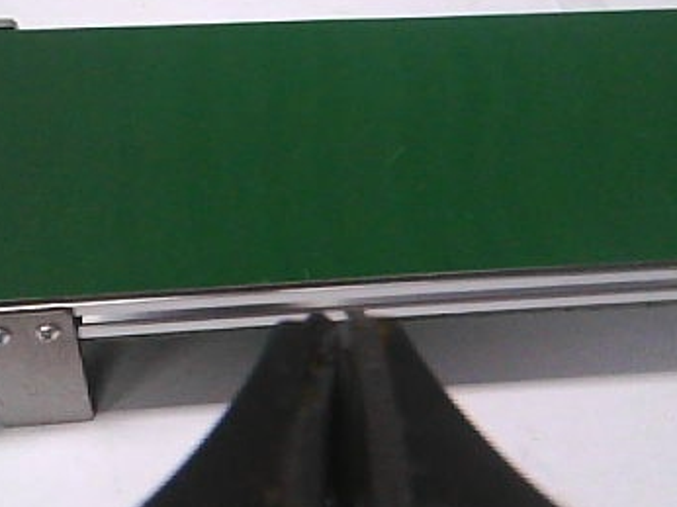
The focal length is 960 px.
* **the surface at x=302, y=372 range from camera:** 10.5 cm
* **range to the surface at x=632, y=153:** 38.2 cm
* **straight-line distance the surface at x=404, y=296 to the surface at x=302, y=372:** 23.7 cm
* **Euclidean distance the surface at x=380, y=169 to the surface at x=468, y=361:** 9.0 cm
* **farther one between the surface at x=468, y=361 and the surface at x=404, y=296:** The surface at x=468, y=361
